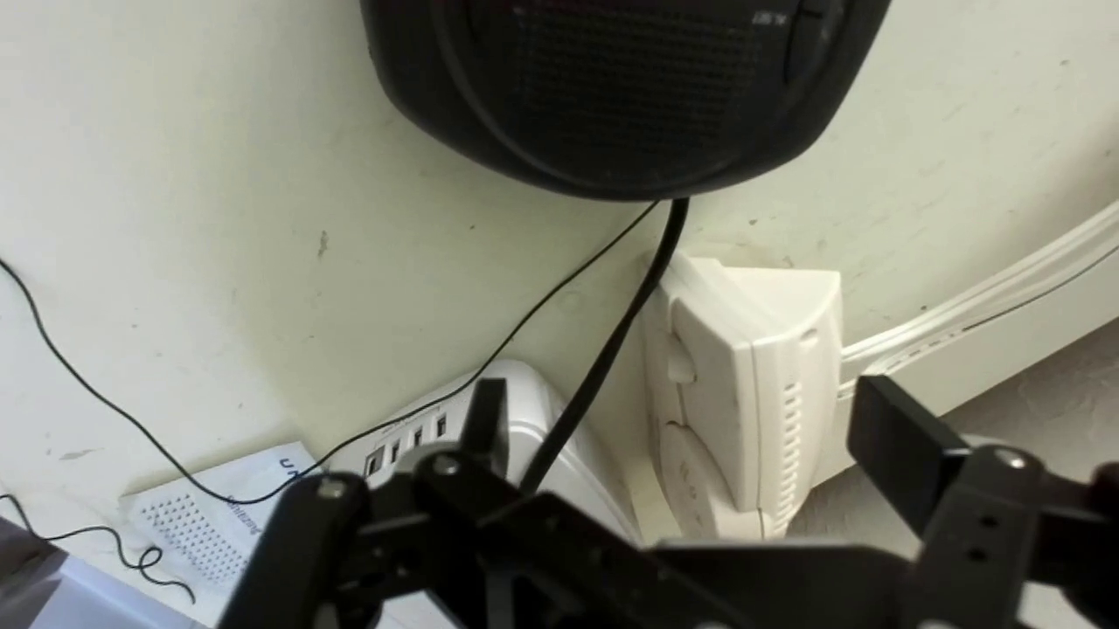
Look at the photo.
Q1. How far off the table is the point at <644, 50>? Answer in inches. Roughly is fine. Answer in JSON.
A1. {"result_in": 2}

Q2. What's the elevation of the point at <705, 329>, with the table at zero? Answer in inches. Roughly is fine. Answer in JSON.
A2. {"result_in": 2}

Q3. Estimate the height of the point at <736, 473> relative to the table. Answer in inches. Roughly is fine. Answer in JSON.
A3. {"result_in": 3}

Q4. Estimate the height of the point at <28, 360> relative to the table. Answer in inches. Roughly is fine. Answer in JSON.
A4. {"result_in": 0}

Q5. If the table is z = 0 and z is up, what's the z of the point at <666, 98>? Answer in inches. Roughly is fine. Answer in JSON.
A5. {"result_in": 2}

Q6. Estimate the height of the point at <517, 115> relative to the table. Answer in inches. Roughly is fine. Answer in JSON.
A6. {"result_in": 2}

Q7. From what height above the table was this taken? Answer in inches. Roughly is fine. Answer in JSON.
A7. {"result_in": 8}

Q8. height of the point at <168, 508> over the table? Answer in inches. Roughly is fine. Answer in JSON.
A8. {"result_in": 0}

